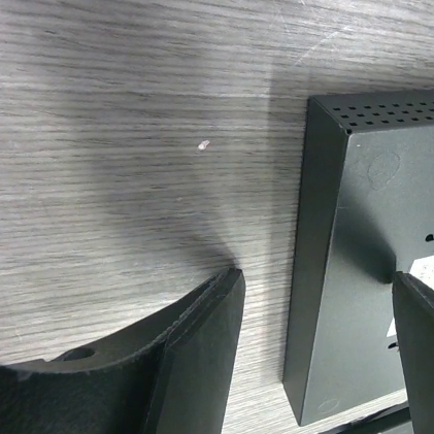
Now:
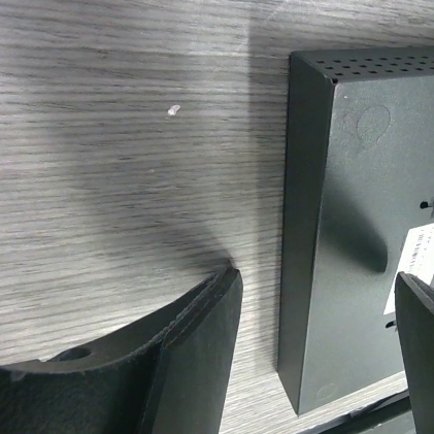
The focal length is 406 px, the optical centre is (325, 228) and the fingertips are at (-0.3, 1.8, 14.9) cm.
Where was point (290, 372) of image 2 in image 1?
[294, 383]
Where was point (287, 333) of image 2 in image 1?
[293, 346]
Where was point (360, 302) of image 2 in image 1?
[365, 323]
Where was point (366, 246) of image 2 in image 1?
[373, 273]
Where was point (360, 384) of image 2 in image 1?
[362, 399]
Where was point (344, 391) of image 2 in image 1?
[346, 405]
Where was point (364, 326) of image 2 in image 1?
[368, 345]
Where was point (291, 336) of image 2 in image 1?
[297, 349]
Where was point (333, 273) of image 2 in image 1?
[341, 295]
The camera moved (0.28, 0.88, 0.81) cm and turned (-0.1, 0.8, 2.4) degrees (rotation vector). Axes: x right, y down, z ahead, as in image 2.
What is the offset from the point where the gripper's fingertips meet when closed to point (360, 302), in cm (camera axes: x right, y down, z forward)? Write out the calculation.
Match in image 1: (365, 323)
Lens distortion: small
With the camera's turn undone = (365, 323) rotated by (0.1, -0.8, -2.4) degrees = (363, 320)
Shift in y = 320 - 302 = 18 px
Pixels from centre = 320 - 228 = 92 px
Depth = (focal length * move down - pixels from centre * move ahead) / shift = (406 * 0.88 - 92 * 0.81) / 18 = (357.28 - 74.52) / 18 = 282.76 / 18 = 15.7 cm
Right of the camera = (x - centre x) * depth / focal length = (360 - 325) * 15.7 / 406 = 1.4 cm
Down from the camera = (y - centre y) * depth / focal length = (302 - 228) * 15.7 / 406 = 2.9 cm
Offset = (right, down, depth) - fingertips = (1.4, 2.9, 15.7) - (-0.3, 1.8, 14.9) = (1.7, 1.1, 0.8) cm
Is that point where the fingertips would close? maybe
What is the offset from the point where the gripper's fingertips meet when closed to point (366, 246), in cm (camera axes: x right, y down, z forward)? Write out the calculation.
Match in image 1: (373, 273)
Lens distortion: small
With the camera's turn undone = (373, 273) rotated by (0.1, -0.8, -2.4) degrees = (369, 270)
Shift in y = 270 - 246 = 24 px
Pixels from centre = 270 - 228 = 42 px
Depth = (focal length * move down - pixels from centre * move ahead) / shift = (406 * 0.88 - 42 * 0.81) / 24 = (357.28 - 34.02) / 24 = 323.26 / 24 = 13.5 cm
Right of the camera = (x - centre x) * depth / focal length = (366 - 325) * 13.5 / 406 = 1.4 cm
Down from the camera = (y - centre y) * depth / focal length = (246 - 228) * 13.5 / 406 = 0.6 cm
Offset = (right, down, depth) - fingertips = (1.4, 0.6, 13.5) - (-0.3, 1.8, 14.9) = (1.7, -1.2, -1.4) cm
Is that point where the fingertips would close? no
